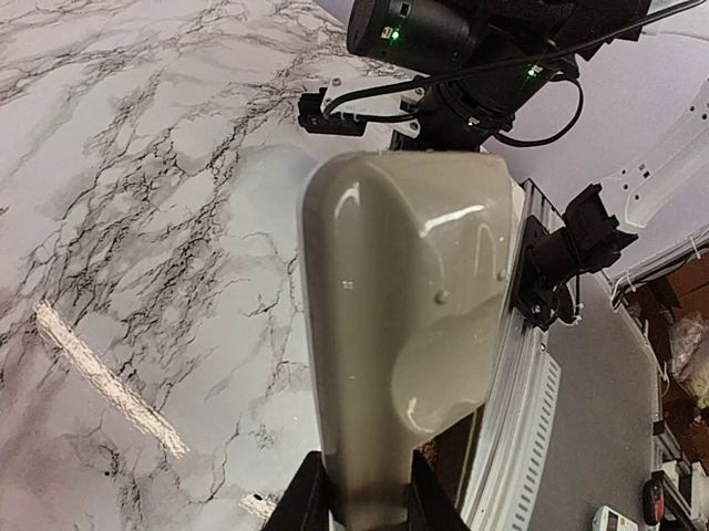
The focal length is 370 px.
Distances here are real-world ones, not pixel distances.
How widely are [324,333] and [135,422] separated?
0.184m

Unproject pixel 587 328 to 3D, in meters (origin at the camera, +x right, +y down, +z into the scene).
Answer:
(0.353, 0.085, 0.507)

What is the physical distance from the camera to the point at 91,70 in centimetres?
24.7

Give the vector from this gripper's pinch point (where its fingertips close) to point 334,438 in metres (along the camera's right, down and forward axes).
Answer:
(-0.007, -0.020, -0.022)

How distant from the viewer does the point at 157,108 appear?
0.272 m

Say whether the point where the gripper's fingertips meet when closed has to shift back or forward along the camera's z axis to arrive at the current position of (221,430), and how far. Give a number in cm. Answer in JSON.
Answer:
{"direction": "forward", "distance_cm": 10.9}

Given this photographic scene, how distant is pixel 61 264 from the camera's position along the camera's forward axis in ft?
0.607

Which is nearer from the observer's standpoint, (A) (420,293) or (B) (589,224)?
(A) (420,293)

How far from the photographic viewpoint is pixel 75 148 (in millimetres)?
217

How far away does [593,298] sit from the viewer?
567 mm

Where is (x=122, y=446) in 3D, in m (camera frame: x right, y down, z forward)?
(-0.135, 0.098, 0.166)

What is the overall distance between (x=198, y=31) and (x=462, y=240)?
0.441 meters

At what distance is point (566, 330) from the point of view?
0.464m

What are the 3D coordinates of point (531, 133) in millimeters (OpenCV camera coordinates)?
(286, -236, 557)

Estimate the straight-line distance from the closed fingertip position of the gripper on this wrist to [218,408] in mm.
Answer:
147

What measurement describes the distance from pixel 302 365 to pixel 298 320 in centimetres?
3.3

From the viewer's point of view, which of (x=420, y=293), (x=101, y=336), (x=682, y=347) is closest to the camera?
(x=420, y=293)

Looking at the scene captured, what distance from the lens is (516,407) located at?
346 mm

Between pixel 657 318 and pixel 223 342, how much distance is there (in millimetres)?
2202

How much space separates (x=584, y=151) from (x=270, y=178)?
0.525 meters

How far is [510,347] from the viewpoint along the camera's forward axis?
14.93 inches

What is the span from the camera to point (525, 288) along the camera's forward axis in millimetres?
430

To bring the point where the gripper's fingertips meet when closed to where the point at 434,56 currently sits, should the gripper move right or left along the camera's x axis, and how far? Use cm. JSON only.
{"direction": "right", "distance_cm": 3.8}

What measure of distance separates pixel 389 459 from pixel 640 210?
0.401m

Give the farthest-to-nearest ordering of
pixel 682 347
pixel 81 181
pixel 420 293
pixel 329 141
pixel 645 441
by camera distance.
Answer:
pixel 682 347
pixel 645 441
pixel 329 141
pixel 81 181
pixel 420 293

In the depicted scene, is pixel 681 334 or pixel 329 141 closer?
pixel 329 141

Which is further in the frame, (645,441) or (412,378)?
(645,441)
